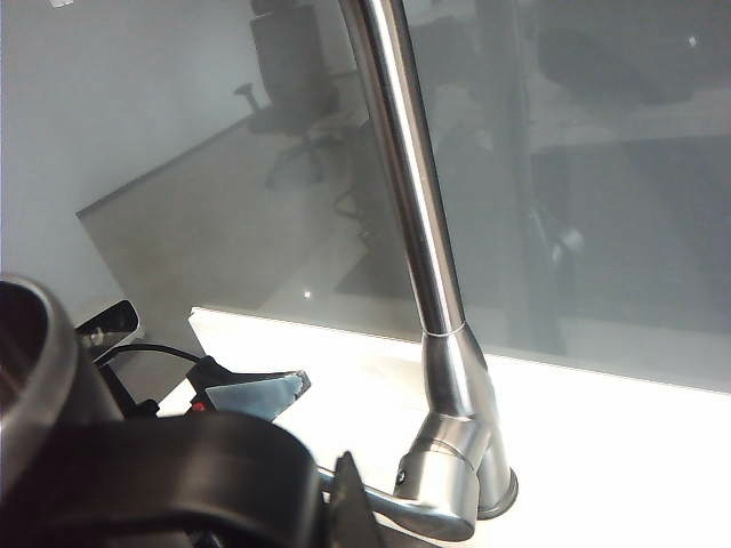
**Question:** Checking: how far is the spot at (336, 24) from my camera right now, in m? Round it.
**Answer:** 0.30 meters

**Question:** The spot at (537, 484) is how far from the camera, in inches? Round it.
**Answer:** 14 inches

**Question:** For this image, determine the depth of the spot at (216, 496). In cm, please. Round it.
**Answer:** 7 centimeters

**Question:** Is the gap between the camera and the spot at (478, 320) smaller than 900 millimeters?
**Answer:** yes

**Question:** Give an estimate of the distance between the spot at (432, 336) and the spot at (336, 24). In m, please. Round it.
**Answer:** 0.19 meters

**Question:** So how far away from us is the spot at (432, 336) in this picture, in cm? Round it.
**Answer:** 29 centimeters

